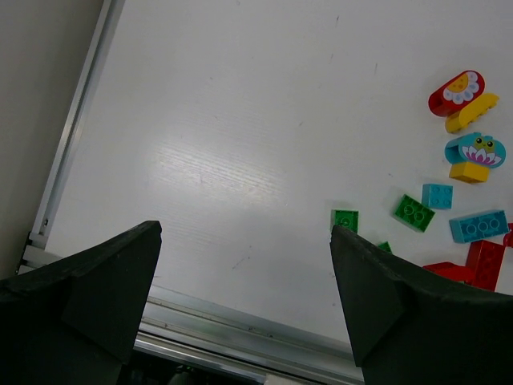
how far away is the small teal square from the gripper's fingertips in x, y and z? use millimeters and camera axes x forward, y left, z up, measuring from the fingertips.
268, -248, 17
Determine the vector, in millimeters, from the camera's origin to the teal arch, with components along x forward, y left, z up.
408, -287, 59
